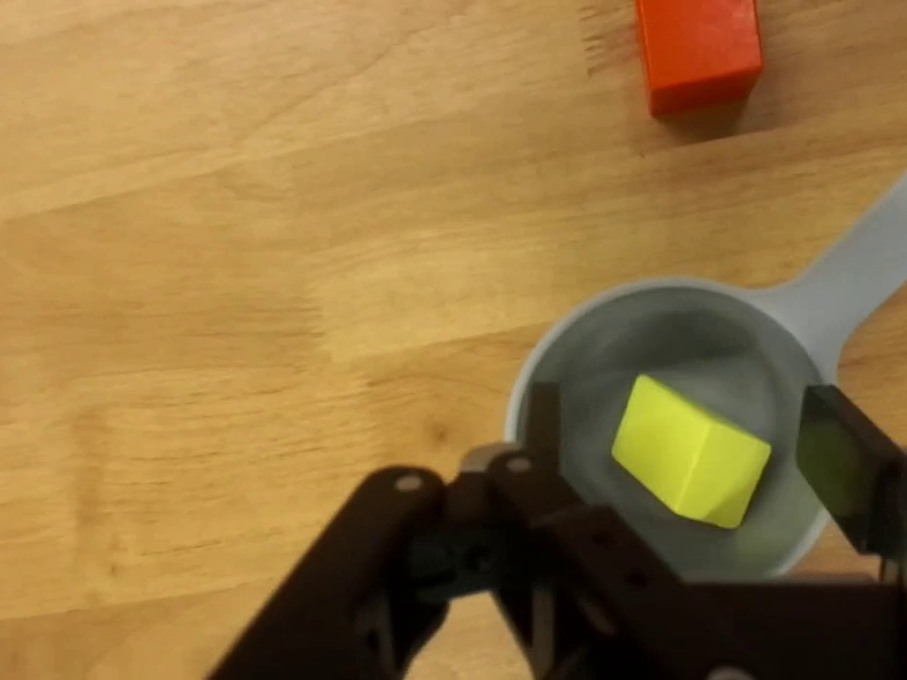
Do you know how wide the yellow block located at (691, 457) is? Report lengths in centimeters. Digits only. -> 2.8
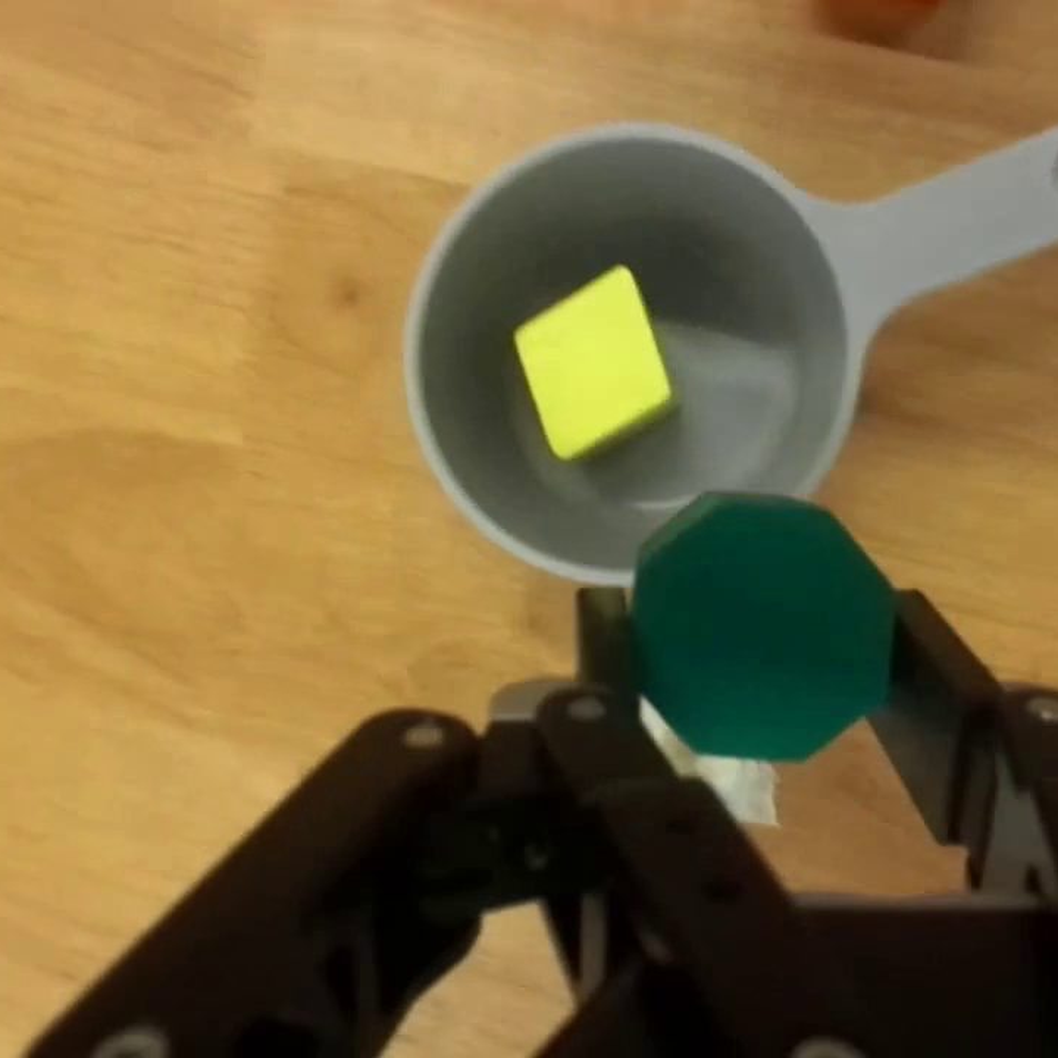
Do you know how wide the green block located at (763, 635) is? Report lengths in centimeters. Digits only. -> 3.7
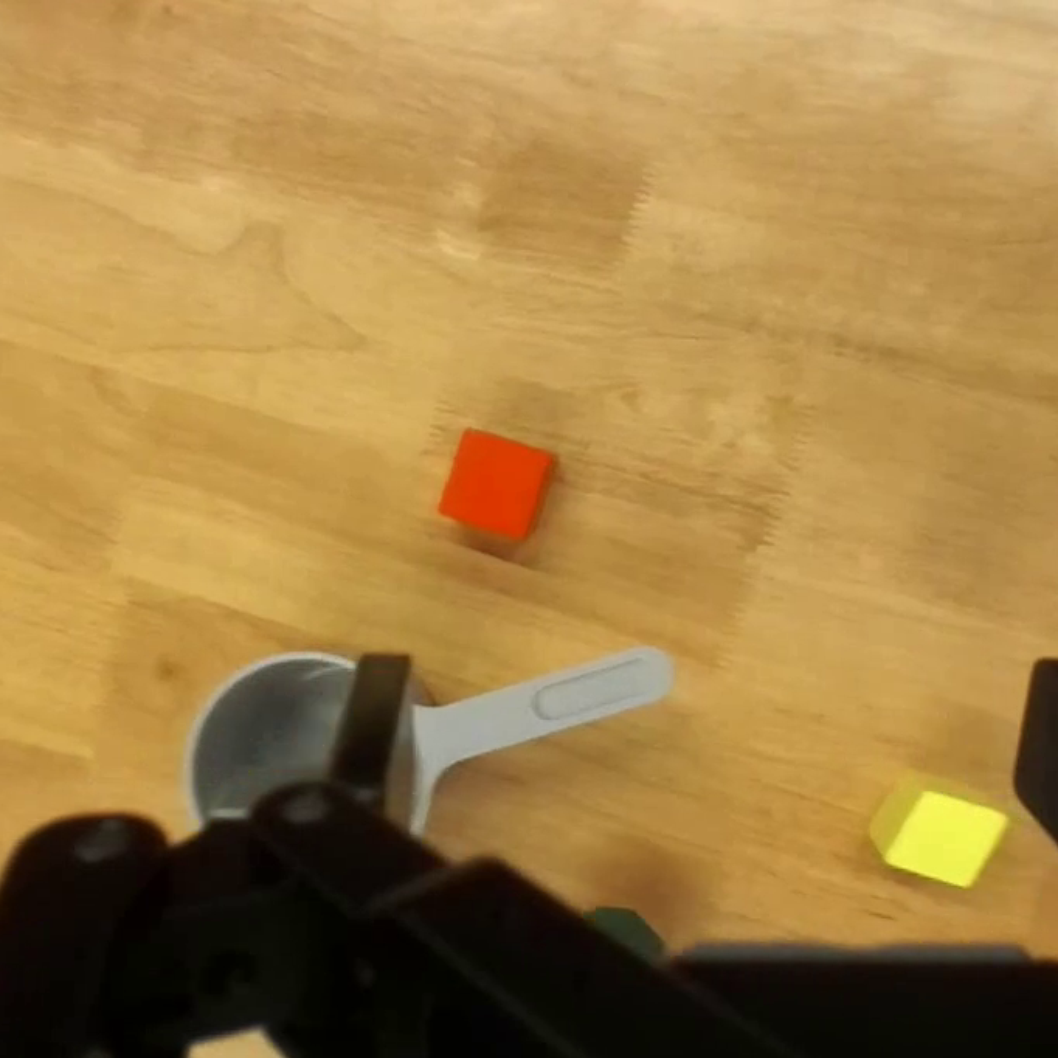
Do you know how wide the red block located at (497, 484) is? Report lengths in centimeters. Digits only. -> 3.3
